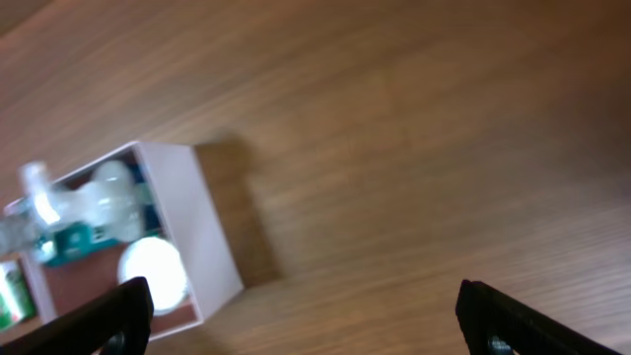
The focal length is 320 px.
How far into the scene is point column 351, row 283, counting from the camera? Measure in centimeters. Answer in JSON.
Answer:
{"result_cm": 36}
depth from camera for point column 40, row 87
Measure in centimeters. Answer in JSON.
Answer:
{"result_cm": 46}
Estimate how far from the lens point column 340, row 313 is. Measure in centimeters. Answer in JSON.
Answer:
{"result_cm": 36}
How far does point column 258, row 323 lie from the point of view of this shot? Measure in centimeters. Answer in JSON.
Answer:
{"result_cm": 39}
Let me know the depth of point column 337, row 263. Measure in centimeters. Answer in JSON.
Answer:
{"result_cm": 36}
